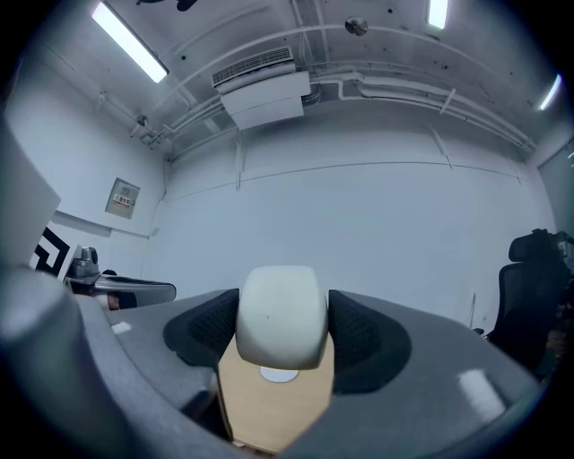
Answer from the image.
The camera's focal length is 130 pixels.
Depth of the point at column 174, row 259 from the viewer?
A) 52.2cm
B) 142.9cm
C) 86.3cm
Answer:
B) 142.9cm
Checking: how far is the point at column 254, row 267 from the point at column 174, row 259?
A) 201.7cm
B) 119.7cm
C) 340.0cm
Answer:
B) 119.7cm
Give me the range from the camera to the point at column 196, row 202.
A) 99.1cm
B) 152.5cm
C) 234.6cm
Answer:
B) 152.5cm
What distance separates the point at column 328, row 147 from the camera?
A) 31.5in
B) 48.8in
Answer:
B) 48.8in
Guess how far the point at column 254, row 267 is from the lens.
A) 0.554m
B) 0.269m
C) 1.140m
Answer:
C) 1.140m
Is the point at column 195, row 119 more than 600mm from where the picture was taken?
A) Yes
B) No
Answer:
A) Yes
